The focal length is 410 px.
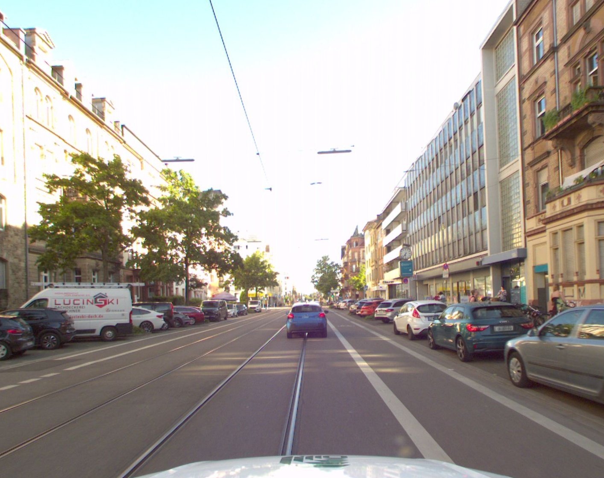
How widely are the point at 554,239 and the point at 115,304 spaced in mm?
20252

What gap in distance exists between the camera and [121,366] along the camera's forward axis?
404 inches

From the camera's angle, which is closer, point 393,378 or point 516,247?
point 393,378

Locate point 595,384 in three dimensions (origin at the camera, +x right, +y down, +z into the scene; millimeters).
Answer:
(3718, 1815, 4966)

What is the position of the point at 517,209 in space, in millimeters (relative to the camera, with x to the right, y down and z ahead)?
(13739, -1763, 26663)

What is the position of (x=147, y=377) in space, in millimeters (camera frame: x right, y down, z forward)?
(-3316, 2931, 8625)

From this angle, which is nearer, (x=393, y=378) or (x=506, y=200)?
(x=393, y=378)

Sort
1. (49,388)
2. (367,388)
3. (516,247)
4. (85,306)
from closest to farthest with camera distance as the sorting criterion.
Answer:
1. (367,388)
2. (49,388)
3. (85,306)
4. (516,247)

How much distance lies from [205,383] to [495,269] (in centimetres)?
2563

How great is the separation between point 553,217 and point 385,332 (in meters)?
9.14

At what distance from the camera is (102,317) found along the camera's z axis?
1813cm

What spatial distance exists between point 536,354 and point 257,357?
6985 mm

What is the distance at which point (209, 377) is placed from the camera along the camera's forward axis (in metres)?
8.25

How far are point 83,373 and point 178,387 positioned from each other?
137 inches

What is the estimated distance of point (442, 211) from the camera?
39.1 m

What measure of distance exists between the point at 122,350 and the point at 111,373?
5.66m

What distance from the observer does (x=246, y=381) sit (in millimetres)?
7557

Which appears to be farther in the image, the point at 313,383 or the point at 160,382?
the point at 160,382

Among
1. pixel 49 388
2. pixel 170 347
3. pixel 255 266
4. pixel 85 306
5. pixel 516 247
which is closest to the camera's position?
pixel 49 388

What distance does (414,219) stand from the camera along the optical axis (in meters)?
49.3

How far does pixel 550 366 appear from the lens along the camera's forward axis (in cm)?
588

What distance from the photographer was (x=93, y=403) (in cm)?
629

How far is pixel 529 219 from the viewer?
23438 millimetres
